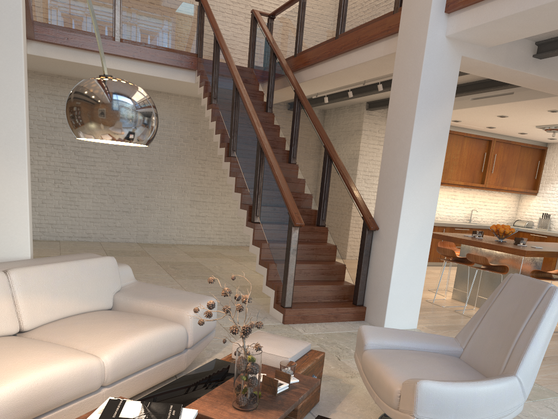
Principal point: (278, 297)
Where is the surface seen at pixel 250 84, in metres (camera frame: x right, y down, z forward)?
(-0.46, -3.52, 7.84)

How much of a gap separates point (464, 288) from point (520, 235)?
16.4 ft

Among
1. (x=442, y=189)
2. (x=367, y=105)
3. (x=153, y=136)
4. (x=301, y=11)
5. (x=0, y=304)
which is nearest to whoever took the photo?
(x=153, y=136)

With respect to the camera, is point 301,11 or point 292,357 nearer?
point 292,357

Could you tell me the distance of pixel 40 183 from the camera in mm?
8478

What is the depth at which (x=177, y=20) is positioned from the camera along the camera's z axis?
24.4ft

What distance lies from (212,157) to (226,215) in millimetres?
1197

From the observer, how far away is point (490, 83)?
653 cm

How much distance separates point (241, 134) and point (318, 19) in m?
2.13

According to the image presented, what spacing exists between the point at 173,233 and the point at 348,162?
383cm

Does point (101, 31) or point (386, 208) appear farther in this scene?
point (101, 31)

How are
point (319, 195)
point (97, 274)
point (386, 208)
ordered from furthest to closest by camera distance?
point (319, 195) → point (386, 208) → point (97, 274)

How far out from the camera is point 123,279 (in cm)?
378

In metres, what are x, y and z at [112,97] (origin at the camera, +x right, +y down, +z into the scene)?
(-0.55, -0.66, 1.58)

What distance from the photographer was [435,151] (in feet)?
15.4

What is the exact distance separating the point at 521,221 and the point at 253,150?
317 inches

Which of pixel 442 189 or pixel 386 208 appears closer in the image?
pixel 386 208

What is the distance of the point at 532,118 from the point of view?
310 inches

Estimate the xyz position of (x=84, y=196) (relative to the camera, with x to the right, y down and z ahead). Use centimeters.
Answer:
(-362, -188, 882)

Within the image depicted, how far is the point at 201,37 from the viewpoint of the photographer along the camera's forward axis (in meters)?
7.55

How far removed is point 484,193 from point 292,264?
7.82 m

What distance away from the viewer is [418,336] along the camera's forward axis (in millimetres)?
3183

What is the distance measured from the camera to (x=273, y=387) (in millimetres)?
2344
